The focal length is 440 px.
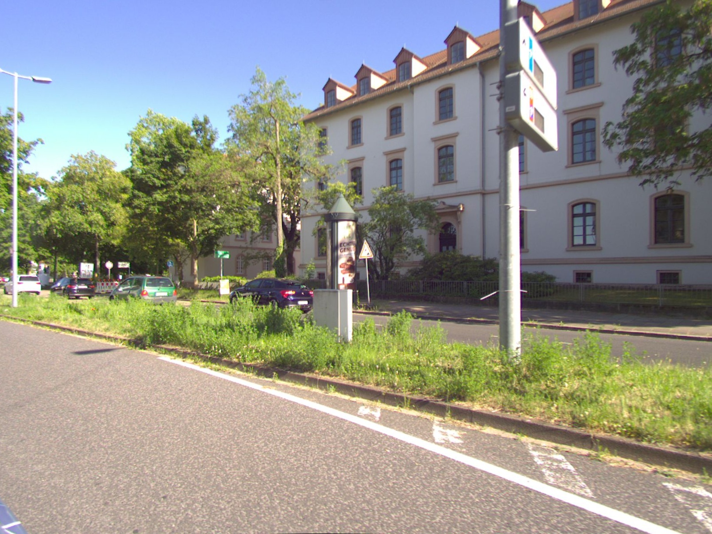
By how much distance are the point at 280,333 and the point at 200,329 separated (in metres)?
1.75

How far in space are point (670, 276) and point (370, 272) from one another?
15251mm

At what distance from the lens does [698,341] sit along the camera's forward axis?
11820 millimetres

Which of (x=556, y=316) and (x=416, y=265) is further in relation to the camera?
(x=416, y=265)

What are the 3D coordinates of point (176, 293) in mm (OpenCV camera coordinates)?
(-7335, 1041, 17693)

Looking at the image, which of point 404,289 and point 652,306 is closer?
point 652,306

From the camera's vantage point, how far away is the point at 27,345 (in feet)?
29.4

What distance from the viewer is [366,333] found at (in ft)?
26.8

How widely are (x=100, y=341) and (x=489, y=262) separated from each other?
57.1 feet

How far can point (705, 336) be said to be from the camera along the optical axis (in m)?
12.0

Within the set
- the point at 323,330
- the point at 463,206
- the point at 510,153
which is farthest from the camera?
the point at 463,206

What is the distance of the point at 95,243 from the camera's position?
50.1 meters

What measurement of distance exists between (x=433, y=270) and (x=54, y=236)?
1923 inches

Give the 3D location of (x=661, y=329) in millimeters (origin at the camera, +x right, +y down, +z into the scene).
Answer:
(8527, 1719, 13046)

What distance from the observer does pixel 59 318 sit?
38.4ft

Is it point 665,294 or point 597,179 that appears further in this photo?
point 597,179

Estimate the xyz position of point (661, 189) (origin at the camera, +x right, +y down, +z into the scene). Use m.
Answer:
(13.88, -3.41, 21.16)

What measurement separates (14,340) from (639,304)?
19.5 m

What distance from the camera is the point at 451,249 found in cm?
2804

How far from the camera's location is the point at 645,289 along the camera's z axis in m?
21.4

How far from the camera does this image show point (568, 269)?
77.1 feet

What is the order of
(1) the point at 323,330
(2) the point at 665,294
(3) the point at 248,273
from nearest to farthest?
(1) the point at 323,330
(2) the point at 665,294
(3) the point at 248,273

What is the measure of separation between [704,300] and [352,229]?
13826 mm
